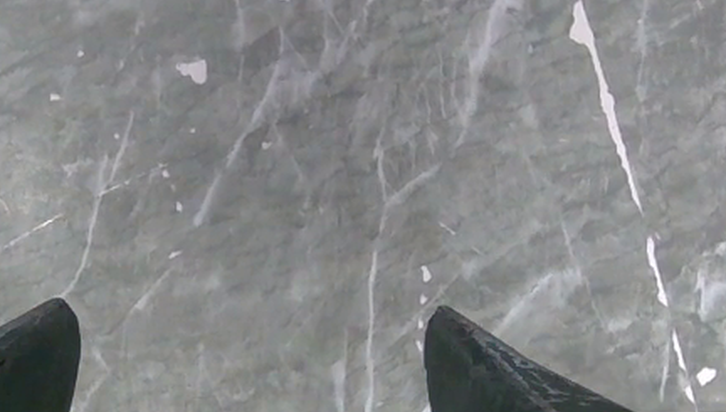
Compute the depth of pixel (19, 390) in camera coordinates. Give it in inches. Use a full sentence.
The camera sees pixel (19, 390) at a depth of 4.3 in.

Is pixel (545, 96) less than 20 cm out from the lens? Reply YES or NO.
NO.

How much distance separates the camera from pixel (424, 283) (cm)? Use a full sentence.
The distance between the lens and pixel (424, 283) is 31.9 cm.

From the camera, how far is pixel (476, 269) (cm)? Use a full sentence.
The distance between the lens and pixel (476, 269) is 32.3 cm.

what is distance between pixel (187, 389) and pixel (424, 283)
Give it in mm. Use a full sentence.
Pixel (187, 389) and pixel (424, 283) sit about 111 mm from each other.

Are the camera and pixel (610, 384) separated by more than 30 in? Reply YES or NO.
NO.

